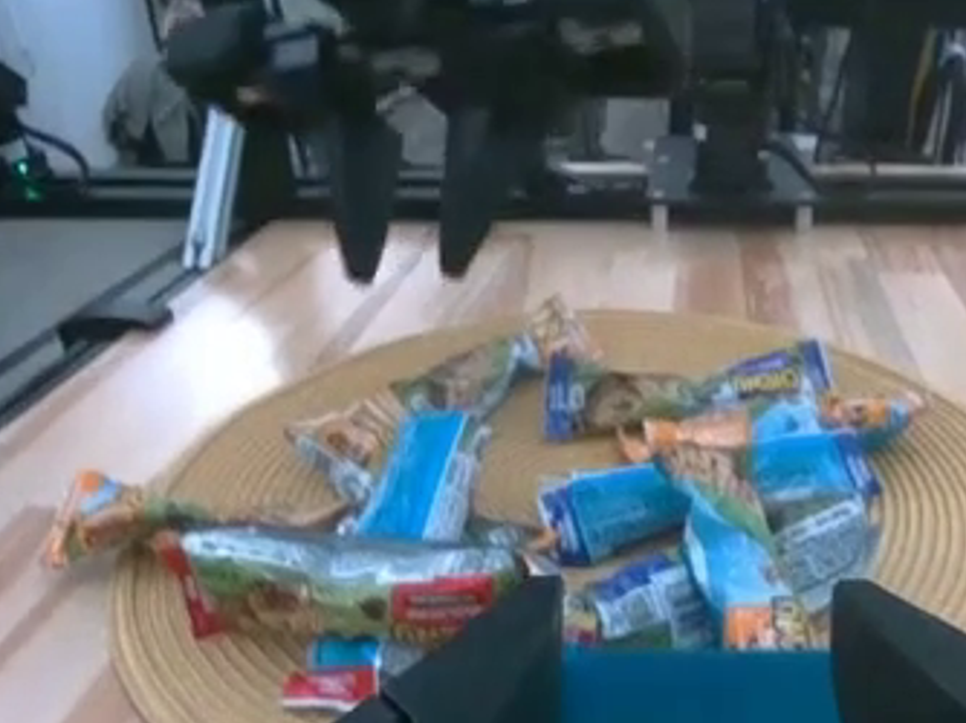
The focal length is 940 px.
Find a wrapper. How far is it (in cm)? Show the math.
Pixel: (270, 576)
Edge pixels: (335, 633), (340, 535)
Apparent size = √((340 − 335)² + (633 − 535)²) = 98 px
Physical size ≈ 3.0 cm
Depth = focal length × physical size / apparent size = 940 × 3.0 / 98 = 28.8 cm
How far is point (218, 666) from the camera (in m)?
0.305
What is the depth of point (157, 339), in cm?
54.3
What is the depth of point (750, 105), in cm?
68.6
